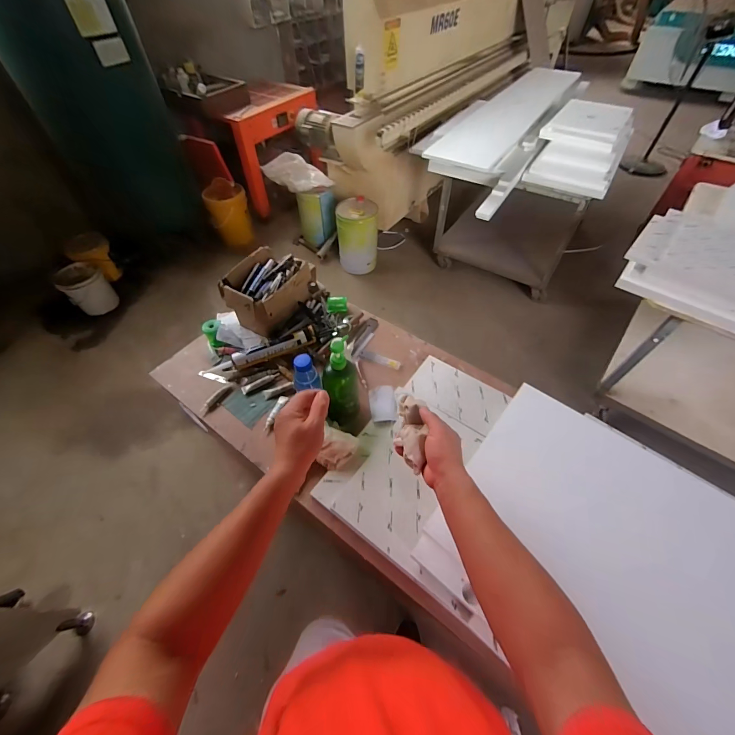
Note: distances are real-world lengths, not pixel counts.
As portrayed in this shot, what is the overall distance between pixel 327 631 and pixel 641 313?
92.15 inches

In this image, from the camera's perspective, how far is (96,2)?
1666 mm

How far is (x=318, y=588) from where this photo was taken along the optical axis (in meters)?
1.422

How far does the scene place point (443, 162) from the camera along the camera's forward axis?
1918 millimetres

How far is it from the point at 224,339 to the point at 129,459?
121.6 cm

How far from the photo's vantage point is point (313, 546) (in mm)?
1472

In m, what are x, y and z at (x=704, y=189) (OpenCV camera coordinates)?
(1.883, -0.995, 1.868)

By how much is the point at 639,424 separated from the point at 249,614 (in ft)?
6.834

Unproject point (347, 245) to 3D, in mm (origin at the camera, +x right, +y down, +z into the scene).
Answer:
(-151, -909, 2490)

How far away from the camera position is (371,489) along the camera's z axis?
76.4cm

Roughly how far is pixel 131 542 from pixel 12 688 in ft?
1.755

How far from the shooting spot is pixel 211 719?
1.192 m

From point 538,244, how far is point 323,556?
231.3 cm

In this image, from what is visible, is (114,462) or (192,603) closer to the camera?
(192,603)

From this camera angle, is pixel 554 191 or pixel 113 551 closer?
pixel 113 551

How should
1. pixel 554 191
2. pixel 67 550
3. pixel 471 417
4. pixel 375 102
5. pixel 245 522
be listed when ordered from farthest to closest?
pixel 375 102 → pixel 554 191 → pixel 67 550 → pixel 471 417 → pixel 245 522

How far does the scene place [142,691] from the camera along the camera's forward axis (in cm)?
31.5

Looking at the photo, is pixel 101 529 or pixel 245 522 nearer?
pixel 245 522

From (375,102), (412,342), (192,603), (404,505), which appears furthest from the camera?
(375,102)

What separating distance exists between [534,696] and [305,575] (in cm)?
129.9

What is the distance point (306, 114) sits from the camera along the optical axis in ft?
7.350

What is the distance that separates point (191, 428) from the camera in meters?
1.830

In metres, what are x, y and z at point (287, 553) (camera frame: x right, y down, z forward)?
(-0.350, 0.815, 1.462)
